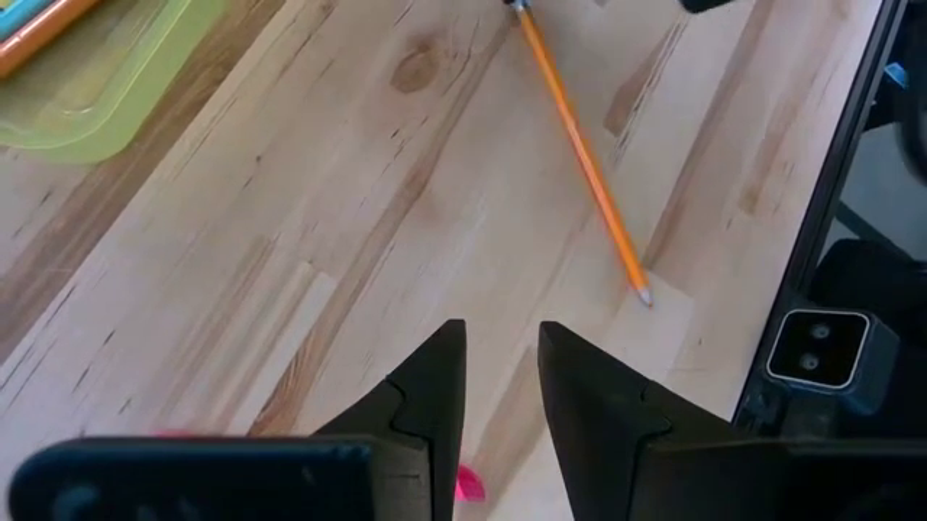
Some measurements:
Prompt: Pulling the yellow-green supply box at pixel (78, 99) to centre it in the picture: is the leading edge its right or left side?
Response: Right.

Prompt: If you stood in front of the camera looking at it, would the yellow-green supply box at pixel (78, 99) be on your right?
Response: Yes.

